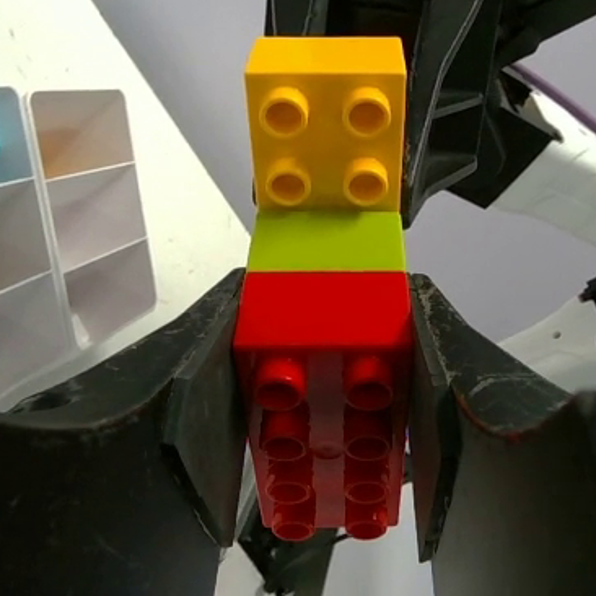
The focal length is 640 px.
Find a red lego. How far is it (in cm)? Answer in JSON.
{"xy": [324, 339], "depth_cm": 11.2}
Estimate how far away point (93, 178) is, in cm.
42.7
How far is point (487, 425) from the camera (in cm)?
6.1
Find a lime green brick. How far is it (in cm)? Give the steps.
Position in the image: (292, 240)
Edges: (251, 241), (403, 241)
Size in pixels = 403 − 251 = 152 px
Actual size ≈ 3.1 cm
Depth = focal length × actual size ÷ size in pixels = 640 × 3.1 ÷ 152 = 13.1 cm
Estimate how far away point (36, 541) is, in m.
0.05
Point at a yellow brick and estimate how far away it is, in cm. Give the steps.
Position in the image: (324, 95)
Edges: (326, 38), (326, 207)
Size in pixels = 207 − 38 = 169 px
Actual size ≈ 3.5 cm
Depth = focal length × actual size ÷ size in pixels = 640 × 3.5 ÷ 169 = 13.3 cm
